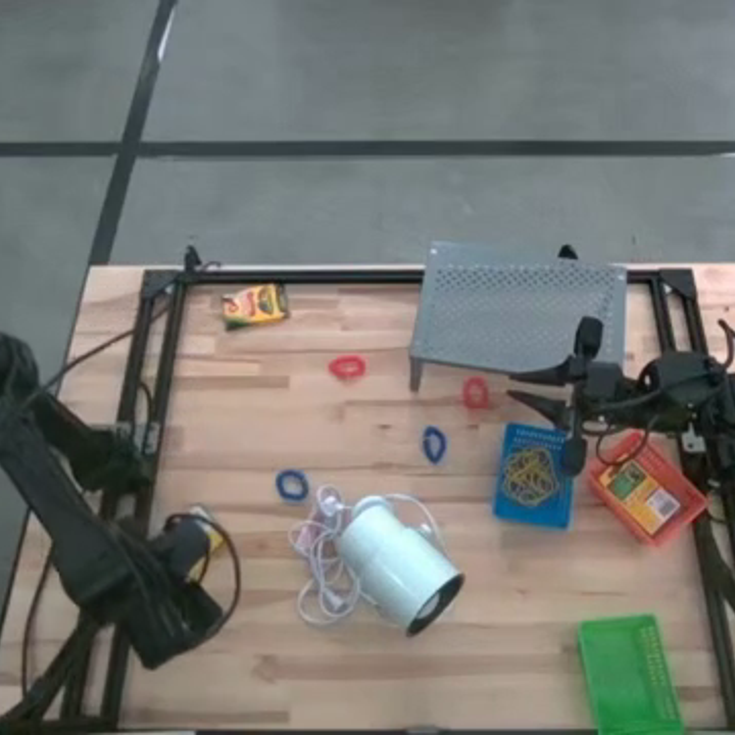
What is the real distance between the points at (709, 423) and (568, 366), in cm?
16.4
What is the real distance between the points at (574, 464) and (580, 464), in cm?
0.8
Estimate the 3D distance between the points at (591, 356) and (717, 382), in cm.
15.6
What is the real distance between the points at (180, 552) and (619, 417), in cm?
54.9
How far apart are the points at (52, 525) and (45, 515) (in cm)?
1.2
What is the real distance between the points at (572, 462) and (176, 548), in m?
0.493
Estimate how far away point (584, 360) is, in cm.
77.2
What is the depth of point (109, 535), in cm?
65.7
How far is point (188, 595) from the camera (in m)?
0.824
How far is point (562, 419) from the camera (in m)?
0.751
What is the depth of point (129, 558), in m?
0.665
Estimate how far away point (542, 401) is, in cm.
77.6
